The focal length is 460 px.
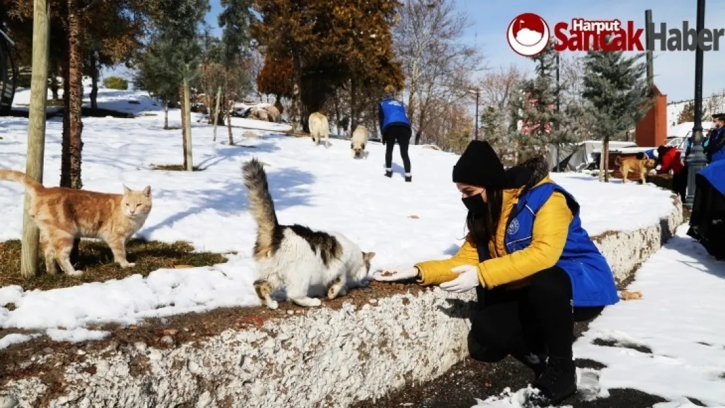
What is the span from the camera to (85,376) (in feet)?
5.72

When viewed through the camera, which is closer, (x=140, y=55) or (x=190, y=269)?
(x=190, y=269)

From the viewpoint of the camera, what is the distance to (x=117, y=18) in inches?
273

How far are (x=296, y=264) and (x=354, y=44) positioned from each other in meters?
18.8

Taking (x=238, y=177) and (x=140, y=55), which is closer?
(x=238, y=177)

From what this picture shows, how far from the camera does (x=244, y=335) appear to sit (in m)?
2.24

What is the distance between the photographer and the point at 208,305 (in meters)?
2.85

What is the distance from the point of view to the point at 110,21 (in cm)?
691

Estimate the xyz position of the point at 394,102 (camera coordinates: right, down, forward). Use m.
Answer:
(0.73, -2.33, 10.66)

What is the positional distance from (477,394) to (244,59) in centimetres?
1906

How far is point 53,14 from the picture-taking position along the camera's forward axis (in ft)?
24.7

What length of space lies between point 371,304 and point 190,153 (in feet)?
27.2

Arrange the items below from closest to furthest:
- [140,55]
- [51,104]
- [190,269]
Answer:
[190,269], [140,55], [51,104]

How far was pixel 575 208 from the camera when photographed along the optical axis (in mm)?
2822

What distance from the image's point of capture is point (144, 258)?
4.21m

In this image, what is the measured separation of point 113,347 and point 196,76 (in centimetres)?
1094

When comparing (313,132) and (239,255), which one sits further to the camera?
(313,132)

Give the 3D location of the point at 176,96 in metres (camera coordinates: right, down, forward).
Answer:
(-6.94, -4.00, 17.31)

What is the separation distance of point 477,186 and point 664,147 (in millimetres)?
15725

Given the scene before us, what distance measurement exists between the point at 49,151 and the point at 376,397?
9757mm

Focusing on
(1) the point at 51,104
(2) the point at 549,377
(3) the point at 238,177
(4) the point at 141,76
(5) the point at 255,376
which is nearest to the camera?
(5) the point at 255,376

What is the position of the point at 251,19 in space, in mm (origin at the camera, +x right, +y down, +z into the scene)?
(-4362, -7257, 18266)

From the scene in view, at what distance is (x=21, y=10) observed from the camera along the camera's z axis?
635cm
